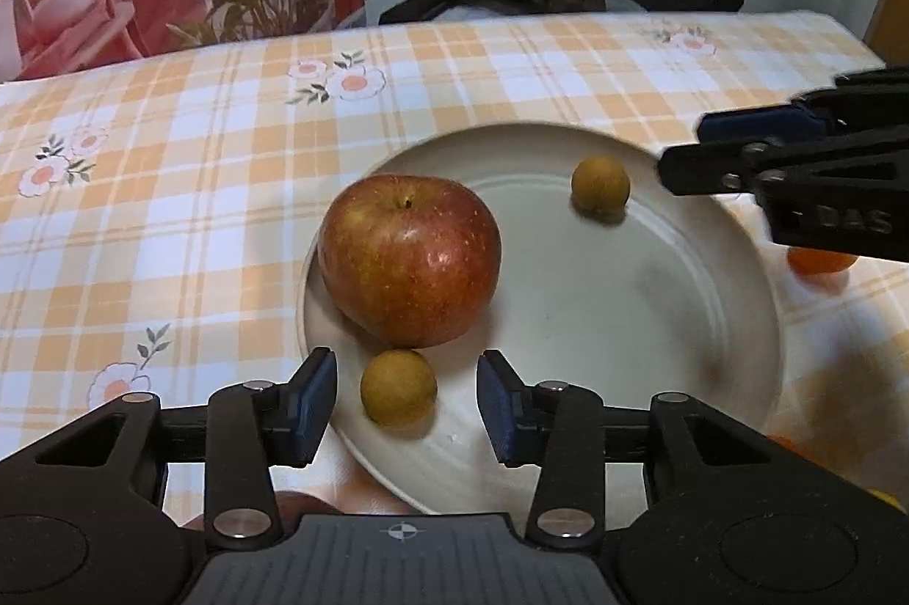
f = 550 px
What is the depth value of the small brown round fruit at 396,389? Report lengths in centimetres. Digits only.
17.7
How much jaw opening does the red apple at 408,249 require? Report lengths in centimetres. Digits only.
6.3
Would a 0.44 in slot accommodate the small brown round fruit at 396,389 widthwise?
no
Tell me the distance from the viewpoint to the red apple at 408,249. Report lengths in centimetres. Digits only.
17.5
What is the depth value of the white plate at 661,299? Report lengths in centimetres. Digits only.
22.1
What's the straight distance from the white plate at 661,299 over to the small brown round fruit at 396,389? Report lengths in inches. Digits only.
4.9
